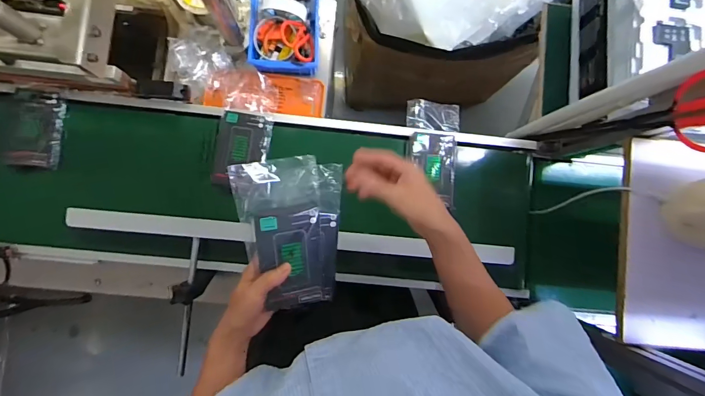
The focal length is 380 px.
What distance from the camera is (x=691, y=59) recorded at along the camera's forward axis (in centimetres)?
43.9

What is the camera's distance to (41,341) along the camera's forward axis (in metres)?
1.361

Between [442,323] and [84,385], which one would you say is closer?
[442,323]

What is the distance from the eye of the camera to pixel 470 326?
483 mm

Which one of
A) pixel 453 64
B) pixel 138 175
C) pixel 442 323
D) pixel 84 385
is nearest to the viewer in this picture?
pixel 442 323

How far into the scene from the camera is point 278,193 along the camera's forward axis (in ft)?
1.512

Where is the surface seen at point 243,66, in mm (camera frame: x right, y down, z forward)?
(-221, -267, 784)

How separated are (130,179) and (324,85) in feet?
1.377

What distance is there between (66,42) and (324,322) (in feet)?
1.775

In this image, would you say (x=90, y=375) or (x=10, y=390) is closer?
(x=10, y=390)

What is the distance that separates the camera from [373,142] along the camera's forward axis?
742mm

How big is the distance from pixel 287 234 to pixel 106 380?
154.5cm

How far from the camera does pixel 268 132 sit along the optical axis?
69.7cm

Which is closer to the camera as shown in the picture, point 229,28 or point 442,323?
point 442,323

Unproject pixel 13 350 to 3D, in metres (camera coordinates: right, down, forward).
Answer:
(-1.135, 0.512, 1.287)

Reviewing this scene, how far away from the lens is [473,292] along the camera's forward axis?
0.472m

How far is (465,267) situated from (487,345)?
0.094m

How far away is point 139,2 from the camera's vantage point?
27.70 inches

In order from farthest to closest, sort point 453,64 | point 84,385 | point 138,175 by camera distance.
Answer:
point 84,385 → point 453,64 → point 138,175

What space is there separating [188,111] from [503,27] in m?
0.820

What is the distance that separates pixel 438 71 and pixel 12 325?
65.08 inches

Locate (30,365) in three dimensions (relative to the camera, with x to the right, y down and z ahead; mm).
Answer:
(-1109, 579, 1327)

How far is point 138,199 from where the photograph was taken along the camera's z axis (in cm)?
72.7
